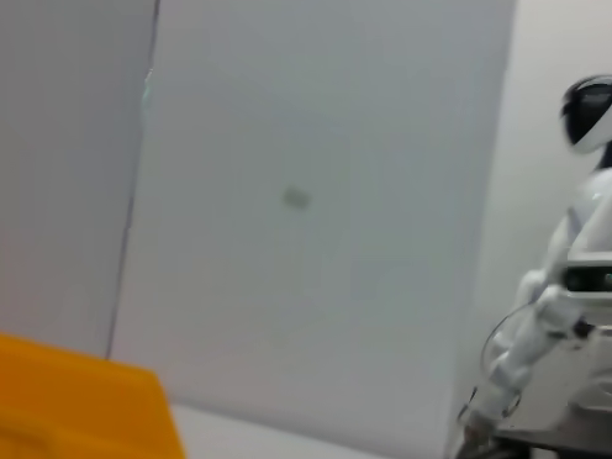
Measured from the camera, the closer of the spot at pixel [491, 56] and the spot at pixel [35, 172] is the spot at pixel [35, 172].
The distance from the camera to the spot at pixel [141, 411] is 56 cm.
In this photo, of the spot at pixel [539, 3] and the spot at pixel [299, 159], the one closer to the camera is the spot at pixel [299, 159].
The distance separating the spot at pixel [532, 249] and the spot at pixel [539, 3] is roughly 75 cm.
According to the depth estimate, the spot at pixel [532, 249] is 238 cm from the camera.
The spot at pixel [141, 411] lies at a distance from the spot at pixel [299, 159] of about 37 cm.
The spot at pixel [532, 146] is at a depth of 235 cm.
